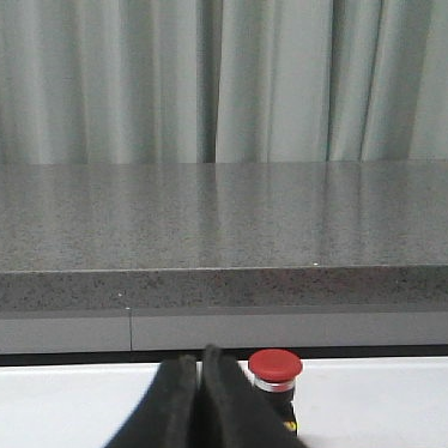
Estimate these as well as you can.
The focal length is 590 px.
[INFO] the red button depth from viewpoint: 41.3 centimetres
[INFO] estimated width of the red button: 3.6 centimetres
